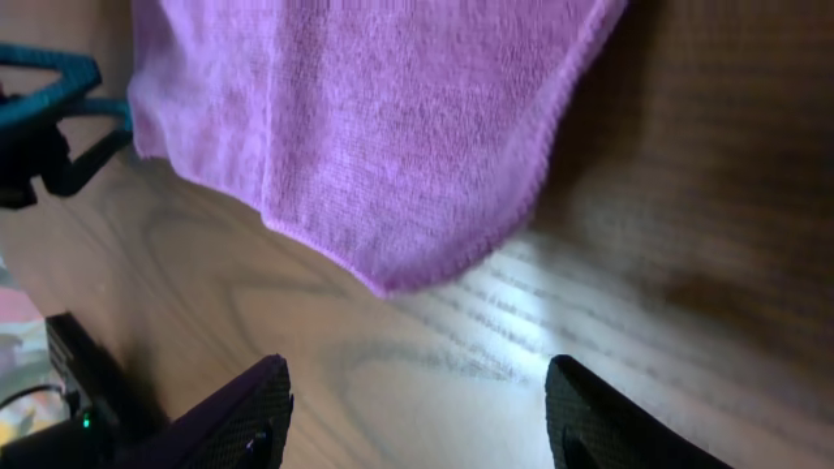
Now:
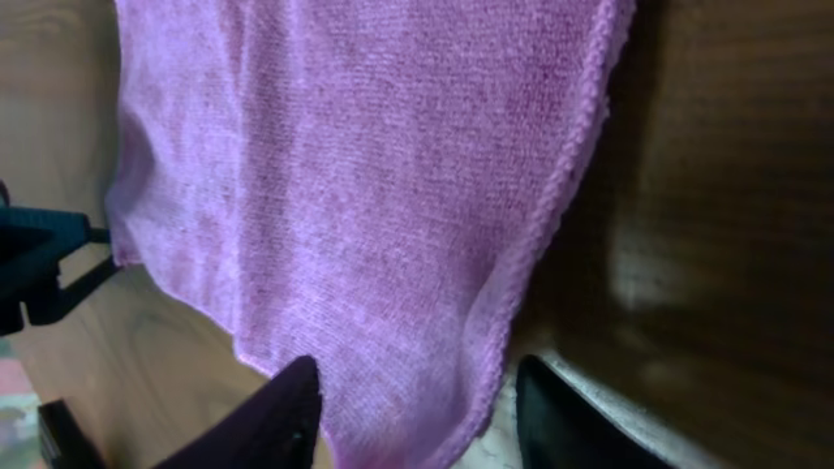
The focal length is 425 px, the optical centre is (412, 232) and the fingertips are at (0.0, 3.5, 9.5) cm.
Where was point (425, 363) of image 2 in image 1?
[460, 199]
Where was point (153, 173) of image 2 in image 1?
[172, 57]
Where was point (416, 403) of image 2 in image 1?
[453, 228]
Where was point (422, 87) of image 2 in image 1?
out of view
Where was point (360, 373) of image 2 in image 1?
[392, 222]
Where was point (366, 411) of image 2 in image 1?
[400, 249]
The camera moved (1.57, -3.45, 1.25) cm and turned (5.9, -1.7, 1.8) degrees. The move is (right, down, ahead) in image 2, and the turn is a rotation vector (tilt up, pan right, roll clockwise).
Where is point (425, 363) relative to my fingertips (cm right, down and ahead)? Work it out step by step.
In image 1: (460, 199)
Lens distortion: small
Without the rotation = (460, 199) rotated by (-5.9, 1.7, -1.8) degrees = (472, 241)
Disparity in y = 241 − 363 = -122 px
Pixels from centre = 241 − 232 = 9 px
Depth = (focal length × move down − pixels from centre × move ahead) / disparity = (425 × (-3.45) − 9 × 1.25) / (-122) = (-1466.25 − 11.25) / (-122) = -1477.5 / (-122) = 12.1 cm
Right of the camera = (x − centre x) × depth / focal length = (425 − 412) × 12.1 / 425 = 0.4 cm
Down from the camera = (y − centre y) × depth / focal length = (363 − 232) × 12.1 / 425 = 3.7 cm
Offset = (right, down, depth) − fingertips = (0.4, 3.7, 12.1) − (0.0, 3.5, 9.5) = (0.4, 0.2, 2.6) cm
Between the fingers? no
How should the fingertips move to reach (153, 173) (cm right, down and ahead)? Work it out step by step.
In image 1: (172, 57)
Lens distortion: small
Without the rotation = (172, 57) rotated by (-5.9, 1.7, -1.8) degrees = (192, 116)
Disparity in y = 116 − 173 = -57 px
Pixels from centre = 116 − 232 = -116 px
Depth = (focal length × move down − pixels from centre × move ahead) / disparity = (425 × (-3.45) − (-116) × 1.25) / (-57) = (-1466.25 − (-145)) / (-57) = -1321.25 / (-57) = 23.2 cm
Right of the camera ≈ -14.4 cm
Down from the camera ≈ -3.2 cm
Offset = (right, down, depth) − fingertips = (-14.4, -3.2, 23.2) − (0.0, 3.5, 9.5) = (-14.4, -6.7, 13.7) cm
Between the fingers? no
